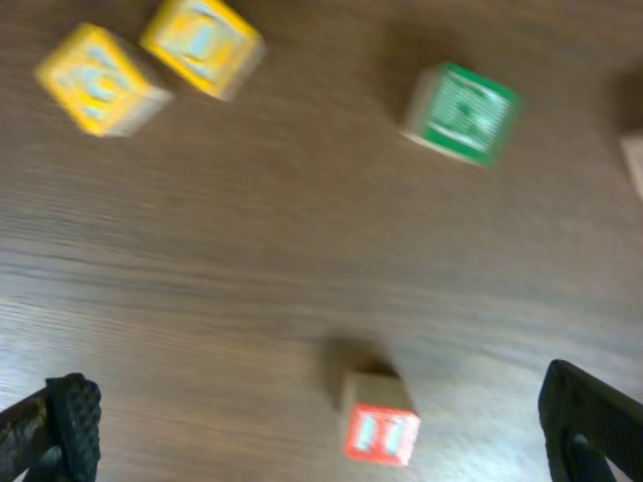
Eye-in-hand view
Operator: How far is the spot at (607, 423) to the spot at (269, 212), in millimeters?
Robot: 162 mm
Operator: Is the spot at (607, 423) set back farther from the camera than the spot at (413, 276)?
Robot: nope
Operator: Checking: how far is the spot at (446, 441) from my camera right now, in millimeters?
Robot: 245 mm
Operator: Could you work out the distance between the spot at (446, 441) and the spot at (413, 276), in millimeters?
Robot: 100 mm
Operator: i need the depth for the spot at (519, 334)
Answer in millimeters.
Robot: 231 mm
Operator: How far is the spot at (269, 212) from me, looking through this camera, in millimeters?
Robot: 212 mm
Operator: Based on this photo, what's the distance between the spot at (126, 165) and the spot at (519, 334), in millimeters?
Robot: 216 mm
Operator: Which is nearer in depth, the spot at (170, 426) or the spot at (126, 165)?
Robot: the spot at (126, 165)
